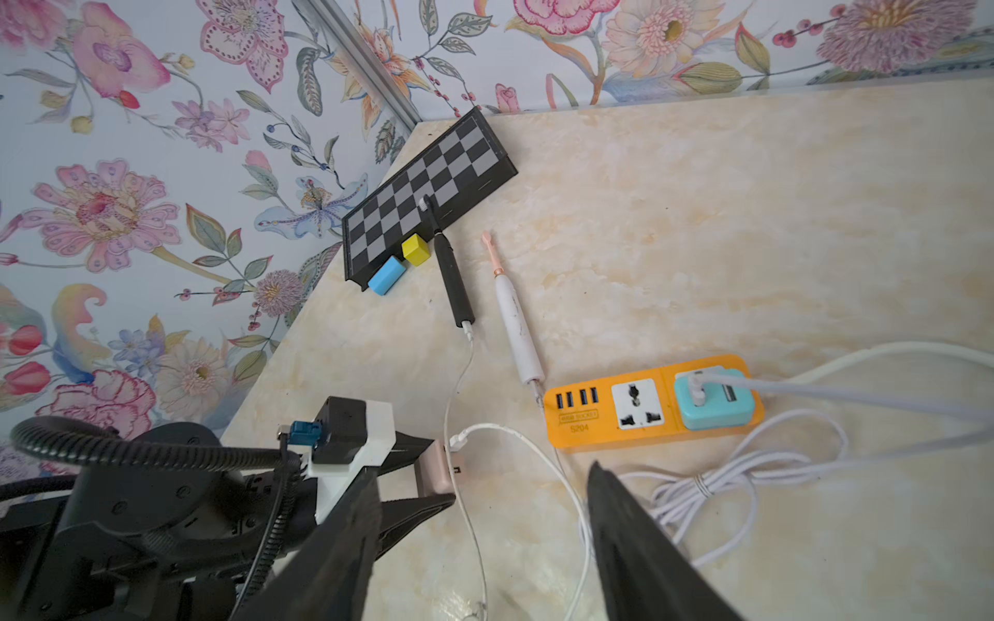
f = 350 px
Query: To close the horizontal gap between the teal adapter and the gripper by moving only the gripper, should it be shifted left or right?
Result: right
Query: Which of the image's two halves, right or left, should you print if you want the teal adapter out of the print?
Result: left
